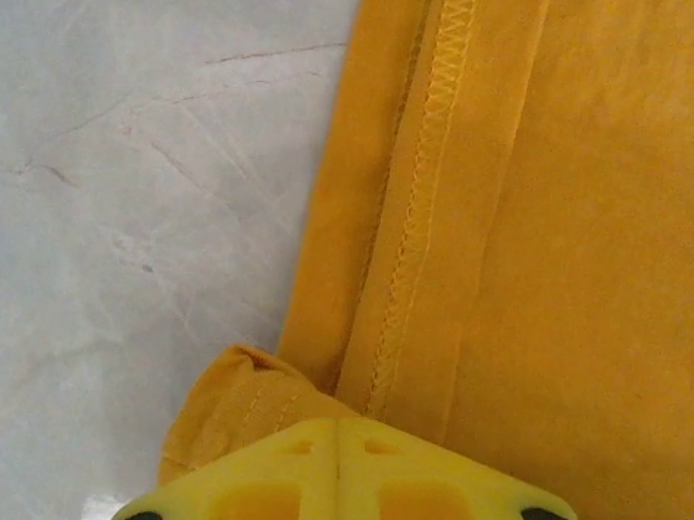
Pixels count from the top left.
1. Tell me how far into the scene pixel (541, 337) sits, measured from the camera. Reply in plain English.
Around 137 millimeters.
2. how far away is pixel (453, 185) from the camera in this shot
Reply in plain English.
Around 125 millimeters.
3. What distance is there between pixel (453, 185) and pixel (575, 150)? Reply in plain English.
About 32 millimeters apart.
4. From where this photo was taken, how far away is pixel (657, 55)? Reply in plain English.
Approximately 133 millimeters.
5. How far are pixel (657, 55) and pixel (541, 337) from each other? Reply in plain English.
I get 71 millimeters.
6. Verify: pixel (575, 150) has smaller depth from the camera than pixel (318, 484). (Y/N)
N
